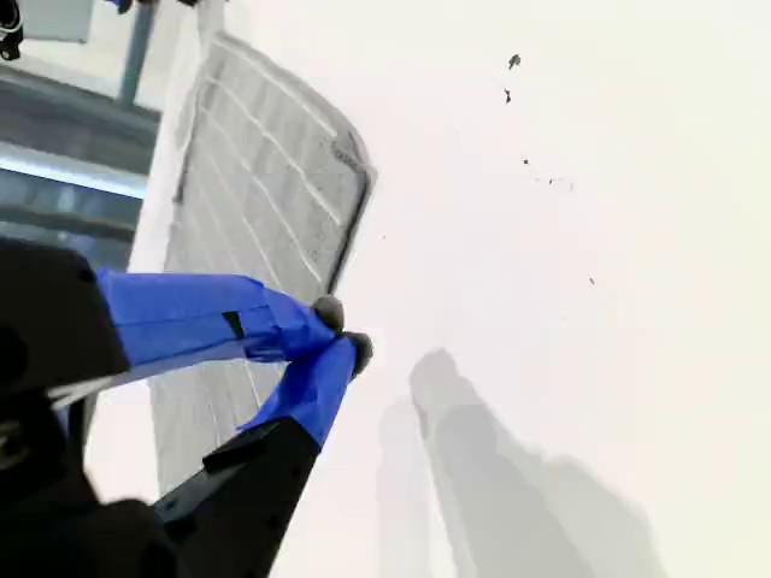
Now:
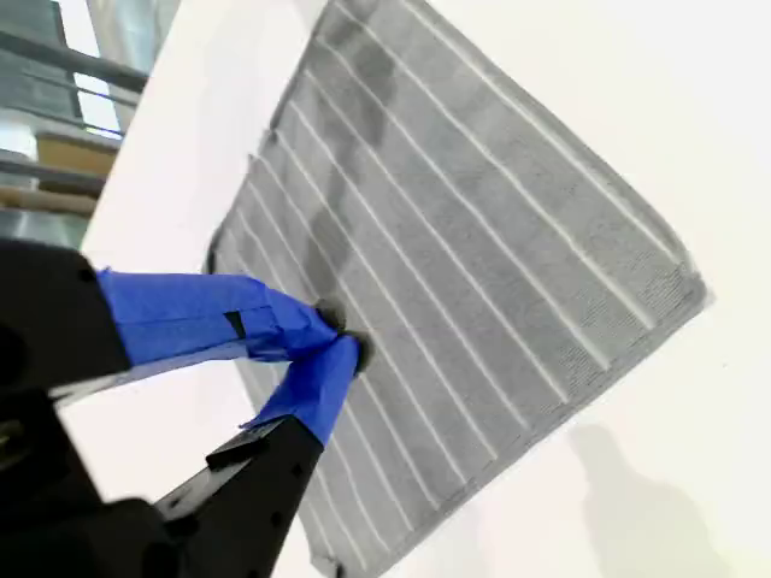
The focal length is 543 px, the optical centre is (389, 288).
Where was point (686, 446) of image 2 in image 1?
[371, 333]
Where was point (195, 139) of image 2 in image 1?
[150, 235]
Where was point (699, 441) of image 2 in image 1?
[378, 323]
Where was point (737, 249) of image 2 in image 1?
[387, 117]
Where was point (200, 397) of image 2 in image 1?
[135, 474]
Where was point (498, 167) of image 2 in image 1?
[274, 145]
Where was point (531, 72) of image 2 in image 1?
[289, 57]
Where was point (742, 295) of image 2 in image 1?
[392, 157]
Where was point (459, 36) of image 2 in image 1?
[259, 57]
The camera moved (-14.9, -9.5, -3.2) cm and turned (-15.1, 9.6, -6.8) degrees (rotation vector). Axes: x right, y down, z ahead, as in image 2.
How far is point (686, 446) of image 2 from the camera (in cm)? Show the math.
In image 1: (371, 333)
Lens distortion: small
Corrected for the turn = (371, 333) rotated by (15.1, -9.6, 6.8) degrees = (281, 180)
Parallax in x = 281 − 686 = -405 px
Pixels from centre = 281 − 389 = -108 px
Depth = (focal length × move right − pixels from centre × move ahead) ÷ parallax = (543 × (-14.9) − (-108) × (-3.2)) ÷ (-405) = (-8090.7 − 345.6) ÷ (-405) = -8436.3 ÷ (-405) = 20.8 cm
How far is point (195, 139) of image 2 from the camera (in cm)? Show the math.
In image 1: (150, 235)
Lens distortion: small
Corrected for the turn = (150, 235) rotated by (15.1, -9.6, 6.8) degrees = (26, 30)
Parallax in x = 26 − 195 = -169 px
Pixels from centre = 26 − 389 = -363 px
Depth = (focal length × move right − pixels from centre × move ahead) ÷ parallax = (543 × (-14.9) − (-363) × (-3.2)) ÷ (-169) = (-8090.7 − 1161.6) ÷ (-169) = -9252.3 ÷ (-169) = 54.7 cm
